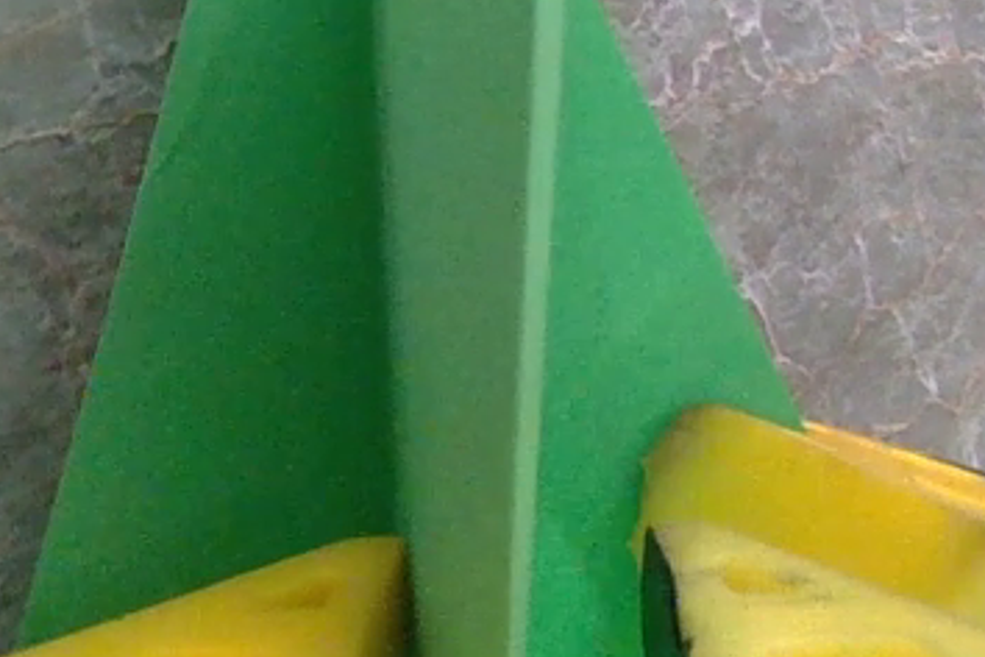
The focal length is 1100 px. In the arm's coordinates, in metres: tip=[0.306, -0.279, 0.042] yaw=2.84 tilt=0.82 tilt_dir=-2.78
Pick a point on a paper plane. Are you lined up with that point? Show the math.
Paper plane: pixel (276, 288)
Where the gripper would land, going straight down: (352, 510)
Offset right in the image ≈ -0.014 m
Offset up in the image ≈ 0.025 m
Image right, in the arm's axes = (cos(yaw), sin(yaw)) = (cos(2.84), sin(2.84)) = (-0.955, 0.297)
Image up, in the arm's axes = (-sin(yaw), cos(yaw)) = (-0.297, -0.955)
Move = offset right × image right + offset up × image up = -0.014 × (-0.955, 0.297) + 0.025 × (-0.297, -0.955) = (0.006, -0.028) m
Target = tip + move = (0.306, -0.279) + (0.006, -0.028) = (0.312, -0.307) m
Distance to move = √(0.006² + (-0.028)²) = 0.029 m
Lined up (within 0.02 m)? 0.029 ≥ 0.02, so no
